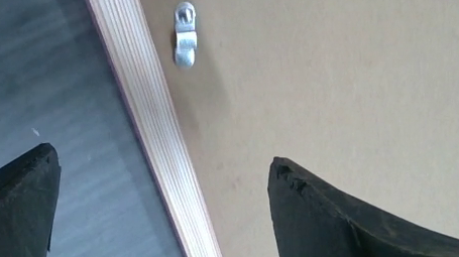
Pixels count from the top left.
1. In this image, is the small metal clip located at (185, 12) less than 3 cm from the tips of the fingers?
no
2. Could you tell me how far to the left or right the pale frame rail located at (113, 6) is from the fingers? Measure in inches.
About 0.7 in left.
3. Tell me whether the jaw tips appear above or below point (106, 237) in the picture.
The jaw tips appear above point (106, 237) in the picture.
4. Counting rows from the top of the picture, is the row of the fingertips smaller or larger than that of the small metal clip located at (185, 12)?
The row number is larger for the fingertips.
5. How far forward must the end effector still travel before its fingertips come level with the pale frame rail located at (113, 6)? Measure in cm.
4.1 cm ahead.
